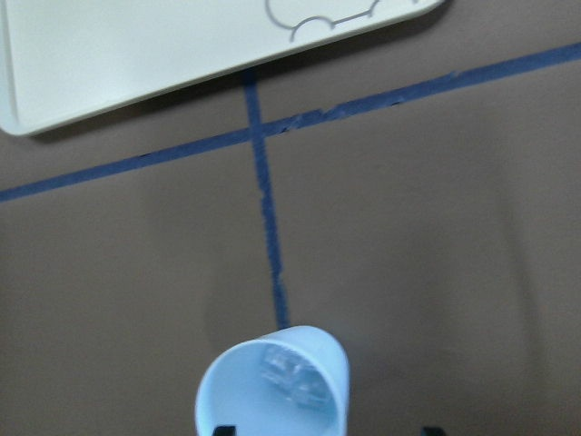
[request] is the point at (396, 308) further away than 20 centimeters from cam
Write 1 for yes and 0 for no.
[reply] 1
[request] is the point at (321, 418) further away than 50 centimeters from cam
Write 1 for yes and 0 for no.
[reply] 0
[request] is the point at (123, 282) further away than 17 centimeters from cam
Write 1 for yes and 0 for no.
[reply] 1
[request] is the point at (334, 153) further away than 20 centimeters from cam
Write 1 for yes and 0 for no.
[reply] 1
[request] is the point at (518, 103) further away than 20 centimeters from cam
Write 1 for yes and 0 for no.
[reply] 1
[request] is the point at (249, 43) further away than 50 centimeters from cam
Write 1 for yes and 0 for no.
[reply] 0
